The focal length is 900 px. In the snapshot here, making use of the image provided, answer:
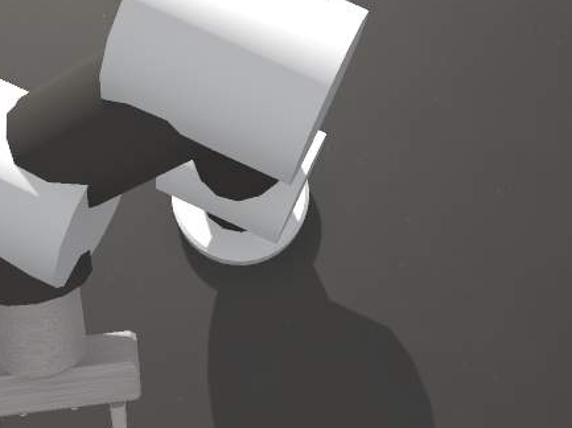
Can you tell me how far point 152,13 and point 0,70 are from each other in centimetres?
53.4

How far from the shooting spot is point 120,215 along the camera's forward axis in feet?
2.928

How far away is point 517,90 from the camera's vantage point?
943mm

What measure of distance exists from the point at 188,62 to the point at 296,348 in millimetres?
489

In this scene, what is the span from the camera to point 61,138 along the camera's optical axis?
487 millimetres

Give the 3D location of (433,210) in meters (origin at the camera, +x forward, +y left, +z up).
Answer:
(0.912, -0.149, 0.003)

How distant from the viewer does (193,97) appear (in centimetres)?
44.5

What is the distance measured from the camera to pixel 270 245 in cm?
86.0

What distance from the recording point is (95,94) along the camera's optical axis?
477 mm

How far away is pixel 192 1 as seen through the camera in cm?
43.6

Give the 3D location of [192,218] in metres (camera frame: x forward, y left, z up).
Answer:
(0.861, 0.090, -0.004)

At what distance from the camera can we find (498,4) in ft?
3.152

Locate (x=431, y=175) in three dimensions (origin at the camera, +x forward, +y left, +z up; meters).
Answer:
(0.919, -0.148, 0.040)

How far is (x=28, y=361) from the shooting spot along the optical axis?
1.890ft
